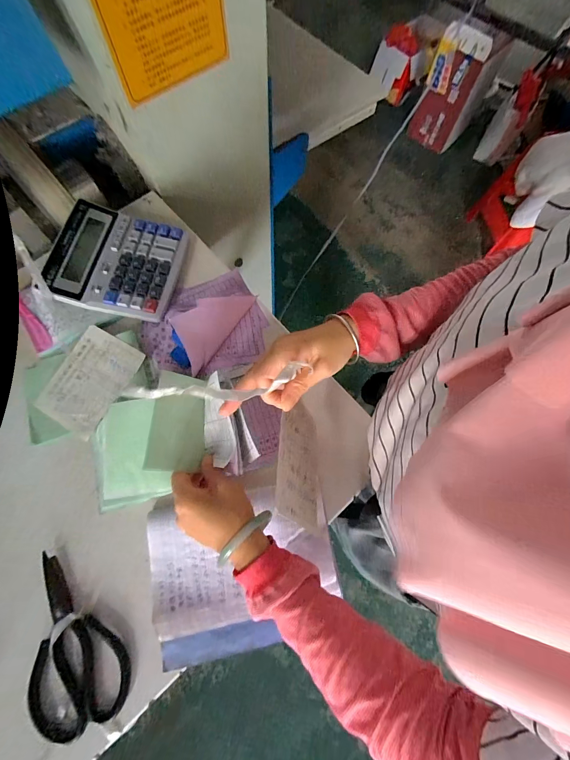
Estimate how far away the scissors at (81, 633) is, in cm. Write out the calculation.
Edge pixels: (59, 561), (41, 737)
Actual size across the view: about 18.7 cm
Size in pixels = sqrt((59 - 41)^2 + (737 - 561)^2) = 177 px
Focal length: about 320 px
Distance = focal length * actual size / size in pixels = 320 * 18.7 / 177 = 33.8 cm
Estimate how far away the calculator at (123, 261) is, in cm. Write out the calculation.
Edge pixels: (52, 246), (177, 282)
Actual size across the view: about 18.4 cm
Size in pixels = sqrt((177 - 52)^2 + (282 - 246)^2) = 130 px
Distance = focal length * actual size / size in pixels = 320 * 18.4 / 130 = 45.3 cm
